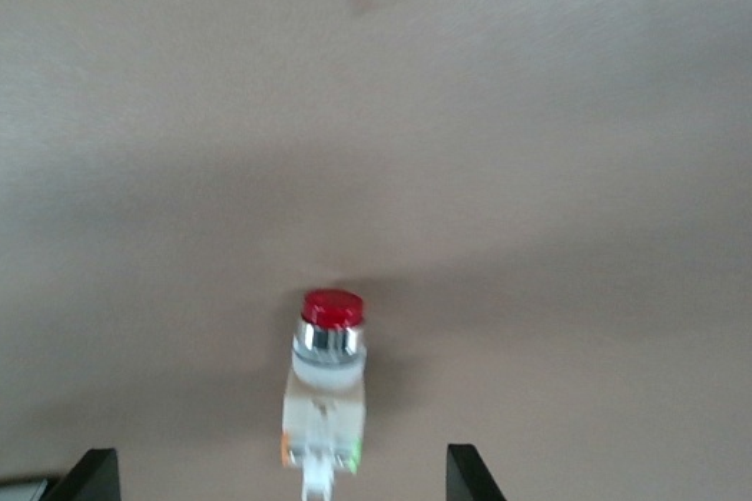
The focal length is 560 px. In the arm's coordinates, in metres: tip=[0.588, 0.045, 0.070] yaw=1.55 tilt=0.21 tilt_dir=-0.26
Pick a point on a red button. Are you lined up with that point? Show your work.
Red button: pixel (331, 308)
Where the gripper would land: (301, 369)
Gap right in the picture: about 0.012 m
Gap up in the picture: about 0.022 m
Picture right, in the arm's axes = (cos(yaw), sin(yaw)) = (cos(1.55), sin(1.55)) = (0.021, 1.000)
Picture up, in the arm's axes = (-sin(yaw), cos(yaw)) = (-1.000, 0.021)
Move = gap right * picture right + gap up * picture up = 0.012 * (0.021, 1.000) + 0.022 * (-1.000, 0.021) = (-0.022, 0.012) m
Target = tip + move = (0.588, 0.045) + (-0.022, 0.012) = (0.566, 0.057) m
Length of the move = sqrt((-0.022)^2 + 0.012^2) = 0.025 m
Lined up (within 0.02 m)? 0.025 >= 0.02, so no
